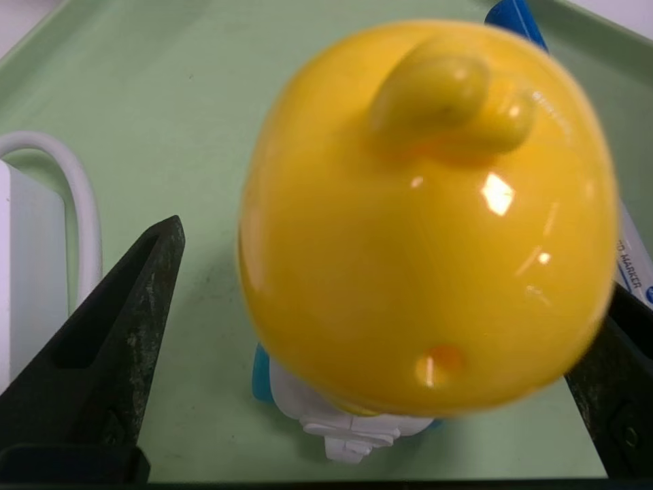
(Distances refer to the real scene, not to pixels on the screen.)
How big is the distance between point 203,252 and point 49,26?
116mm

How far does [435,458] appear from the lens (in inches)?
5.38

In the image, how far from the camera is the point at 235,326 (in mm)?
148

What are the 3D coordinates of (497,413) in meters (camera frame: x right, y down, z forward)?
(0.055, 0.054, 0.141)

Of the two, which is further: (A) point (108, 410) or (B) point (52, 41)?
(B) point (52, 41)

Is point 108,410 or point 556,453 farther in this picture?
point 556,453

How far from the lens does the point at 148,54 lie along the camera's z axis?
0.591 feet

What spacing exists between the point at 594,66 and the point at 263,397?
181mm

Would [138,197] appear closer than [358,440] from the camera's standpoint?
No

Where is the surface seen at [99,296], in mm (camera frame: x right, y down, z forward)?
(-46, 10, 86)

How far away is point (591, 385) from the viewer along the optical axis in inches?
3.48

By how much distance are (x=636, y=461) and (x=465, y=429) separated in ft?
0.223

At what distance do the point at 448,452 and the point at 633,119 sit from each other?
0.145 metres

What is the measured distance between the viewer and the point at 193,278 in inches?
6.00

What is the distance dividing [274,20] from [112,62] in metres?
0.070

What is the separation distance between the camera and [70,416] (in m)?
0.063

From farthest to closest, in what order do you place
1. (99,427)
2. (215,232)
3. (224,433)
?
1. (215,232)
2. (224,433)
3. (99,427)

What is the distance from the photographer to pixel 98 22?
184 mm

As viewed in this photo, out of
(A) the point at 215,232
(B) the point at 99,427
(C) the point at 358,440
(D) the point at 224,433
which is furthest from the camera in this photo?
(A) the point at 215,232

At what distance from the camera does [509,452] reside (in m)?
0.138

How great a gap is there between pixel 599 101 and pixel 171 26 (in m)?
0.178

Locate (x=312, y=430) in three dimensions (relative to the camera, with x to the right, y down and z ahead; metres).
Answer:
(-0.004, 0.048, 0.114)

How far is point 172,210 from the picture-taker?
16.0cm
